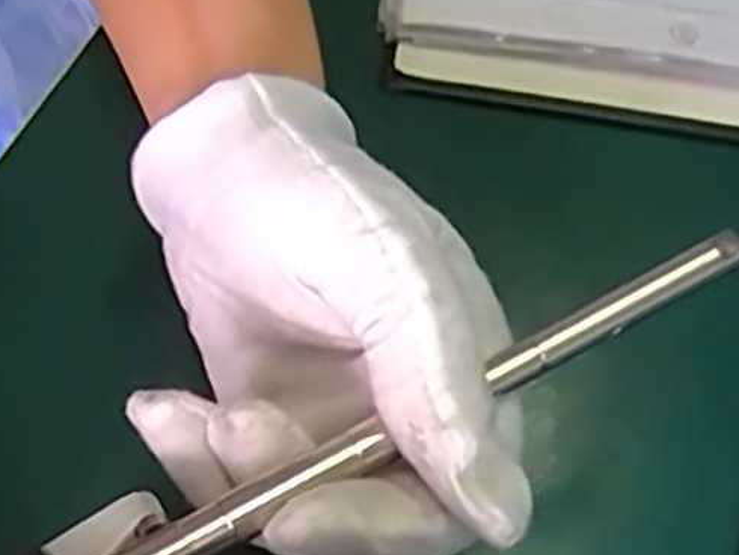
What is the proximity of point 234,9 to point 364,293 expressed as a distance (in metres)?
0.10

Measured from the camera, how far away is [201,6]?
0.27m

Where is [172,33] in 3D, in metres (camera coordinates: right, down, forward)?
(-0.052, -0.064, 0.274)

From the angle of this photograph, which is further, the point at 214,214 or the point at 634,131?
the point at 634,131

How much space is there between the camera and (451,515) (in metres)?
0.19

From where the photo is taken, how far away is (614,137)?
0.33 metres

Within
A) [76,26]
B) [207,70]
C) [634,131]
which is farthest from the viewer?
[76,26]

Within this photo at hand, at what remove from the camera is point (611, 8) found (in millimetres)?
341

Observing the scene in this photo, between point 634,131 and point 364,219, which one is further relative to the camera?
point 634,131

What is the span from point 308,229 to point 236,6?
8.6 cm

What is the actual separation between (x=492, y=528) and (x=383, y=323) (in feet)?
0.14

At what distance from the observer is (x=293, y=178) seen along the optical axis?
0.21 m

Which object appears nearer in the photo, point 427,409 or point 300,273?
point 427,409

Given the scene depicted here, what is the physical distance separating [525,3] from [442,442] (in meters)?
0.20

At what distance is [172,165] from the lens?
0.763ft

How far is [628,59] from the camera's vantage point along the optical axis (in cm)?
33.3

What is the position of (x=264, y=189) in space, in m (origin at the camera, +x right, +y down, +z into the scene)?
(-0.022, -0.018, 0.212)

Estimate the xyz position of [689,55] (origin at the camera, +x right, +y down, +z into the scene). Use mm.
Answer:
(97, -67, 334)

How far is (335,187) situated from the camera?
0.20 meters

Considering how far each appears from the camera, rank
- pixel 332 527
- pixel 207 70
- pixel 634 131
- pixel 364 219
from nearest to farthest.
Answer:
pixel 332 527, pixel 364 219, pixel 207 70, pixel 634 131

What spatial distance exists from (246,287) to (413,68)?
5.41 inches

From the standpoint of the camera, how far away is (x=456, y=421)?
0.18 m

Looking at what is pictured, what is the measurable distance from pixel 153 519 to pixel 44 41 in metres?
0.79
